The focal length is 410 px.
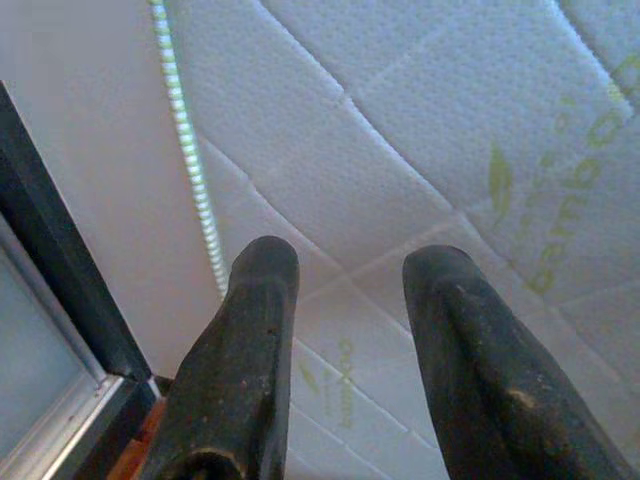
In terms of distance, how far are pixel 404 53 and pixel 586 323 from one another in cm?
20.8

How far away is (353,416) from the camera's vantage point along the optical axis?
0.417 m

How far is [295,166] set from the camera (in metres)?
0.260

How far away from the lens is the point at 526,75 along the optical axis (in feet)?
0.619

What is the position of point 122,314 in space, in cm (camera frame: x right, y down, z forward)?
(-24.4, 8.5, 48.9)

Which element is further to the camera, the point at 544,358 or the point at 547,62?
the point at 547,62

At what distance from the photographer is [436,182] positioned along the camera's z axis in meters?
0.236

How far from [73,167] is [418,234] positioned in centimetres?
28.6

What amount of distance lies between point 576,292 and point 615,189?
0.244 ft

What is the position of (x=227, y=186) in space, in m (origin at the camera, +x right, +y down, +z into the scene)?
(-0.069, -0.041, 0.290)

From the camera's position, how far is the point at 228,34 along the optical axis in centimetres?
22.0

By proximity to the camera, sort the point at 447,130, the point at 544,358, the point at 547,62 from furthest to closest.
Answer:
the point at 447,130, the point at 547,62, the point at 544,358

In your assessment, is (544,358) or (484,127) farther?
(484,127)

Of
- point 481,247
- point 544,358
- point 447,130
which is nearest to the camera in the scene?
point 544,358

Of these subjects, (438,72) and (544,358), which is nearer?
(544,358)

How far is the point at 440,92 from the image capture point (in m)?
0.205

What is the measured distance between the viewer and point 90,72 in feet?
0.868

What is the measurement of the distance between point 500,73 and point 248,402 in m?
0.194

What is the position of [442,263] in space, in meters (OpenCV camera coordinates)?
(0.024, 0.004, 0.082)

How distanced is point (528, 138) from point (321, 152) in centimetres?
11.4

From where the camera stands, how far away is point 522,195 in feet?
0.737

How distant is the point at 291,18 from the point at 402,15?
0.185ft

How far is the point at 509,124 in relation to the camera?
20.4cm
